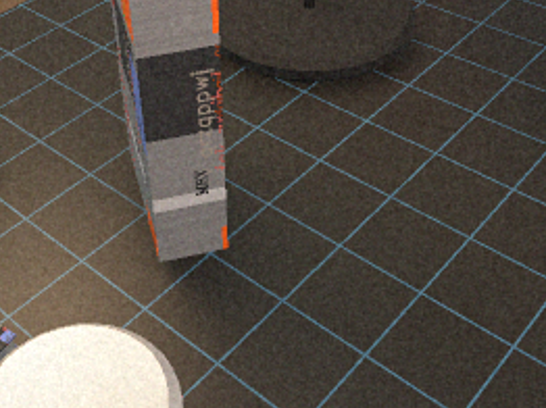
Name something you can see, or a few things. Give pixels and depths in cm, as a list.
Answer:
- box [167, 69]: 36.9 cm

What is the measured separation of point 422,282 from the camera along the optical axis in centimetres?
44.9

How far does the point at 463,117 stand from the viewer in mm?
549

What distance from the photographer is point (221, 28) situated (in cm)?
59.5

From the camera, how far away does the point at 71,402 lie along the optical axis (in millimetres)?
253

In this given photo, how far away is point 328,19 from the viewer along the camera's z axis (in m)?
0.602

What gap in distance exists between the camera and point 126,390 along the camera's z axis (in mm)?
256
